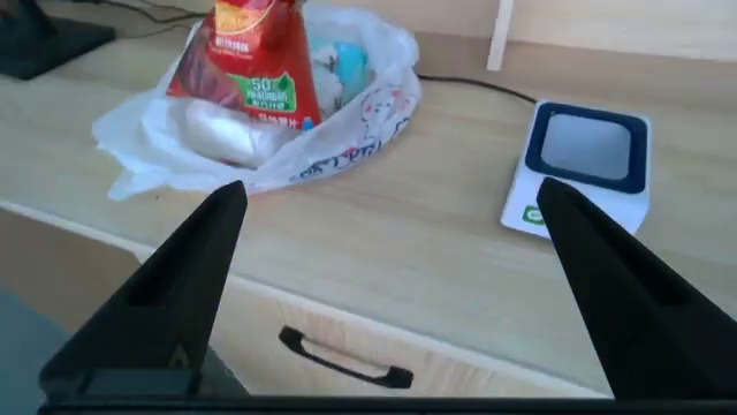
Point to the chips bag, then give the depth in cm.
column 249, row 52, 29.9 cm
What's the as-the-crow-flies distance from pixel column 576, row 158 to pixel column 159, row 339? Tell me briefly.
Roughly 32.5 cm.
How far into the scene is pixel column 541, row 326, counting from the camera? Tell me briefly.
Close to 27.5 cm.
